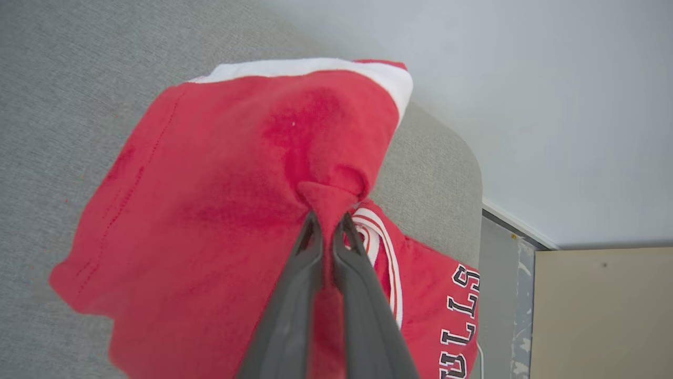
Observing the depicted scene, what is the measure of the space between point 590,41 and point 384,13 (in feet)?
0.986

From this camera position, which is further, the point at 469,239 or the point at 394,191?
the point at 469,239

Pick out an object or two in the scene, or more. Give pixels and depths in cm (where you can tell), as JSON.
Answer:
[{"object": "garment", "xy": [221, 200]}, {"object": "beige panel", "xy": [599, 311], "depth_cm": 79.4}]

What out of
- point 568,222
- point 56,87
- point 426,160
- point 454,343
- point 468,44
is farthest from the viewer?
point 568,222

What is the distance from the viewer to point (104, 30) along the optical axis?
188 millimetres

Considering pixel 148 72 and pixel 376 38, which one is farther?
pixel 376 38

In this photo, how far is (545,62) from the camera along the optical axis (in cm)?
39.1

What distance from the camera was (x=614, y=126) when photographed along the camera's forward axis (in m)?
0.453

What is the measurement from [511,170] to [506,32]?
37.2cm

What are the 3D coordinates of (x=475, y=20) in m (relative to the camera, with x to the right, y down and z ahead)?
(0.202, -0.277, 0.365)

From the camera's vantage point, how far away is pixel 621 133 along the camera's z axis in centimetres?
46.2

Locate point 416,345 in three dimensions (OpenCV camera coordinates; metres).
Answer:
(0.071, 0.122, 0.228)

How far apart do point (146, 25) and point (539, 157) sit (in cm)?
72.7

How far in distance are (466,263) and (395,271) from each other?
0.148 m

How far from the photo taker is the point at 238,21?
0.246 metres

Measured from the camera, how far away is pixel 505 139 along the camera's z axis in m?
0.555

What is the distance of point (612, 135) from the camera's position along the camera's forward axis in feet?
1.539

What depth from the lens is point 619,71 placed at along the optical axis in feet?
1.208
